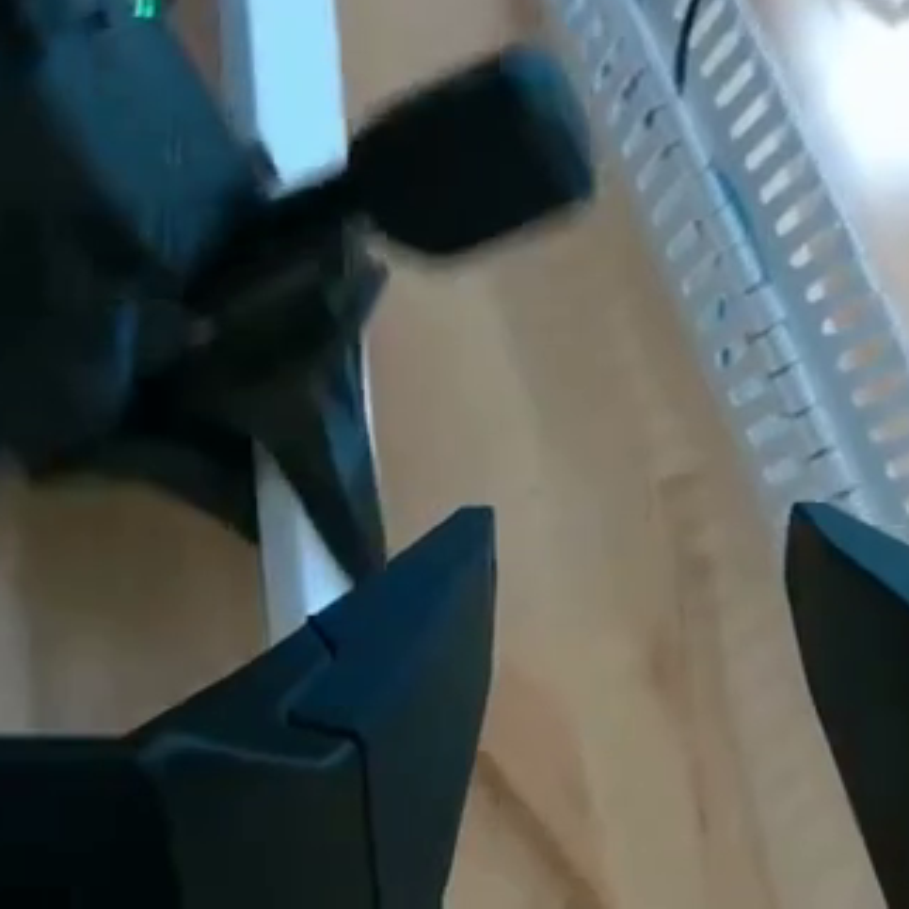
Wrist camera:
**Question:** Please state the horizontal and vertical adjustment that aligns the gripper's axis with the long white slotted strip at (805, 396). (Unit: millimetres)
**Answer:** right: 58 millimetres; down: 46 millimetres

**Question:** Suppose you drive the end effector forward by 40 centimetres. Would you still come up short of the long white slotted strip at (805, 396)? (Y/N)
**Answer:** N

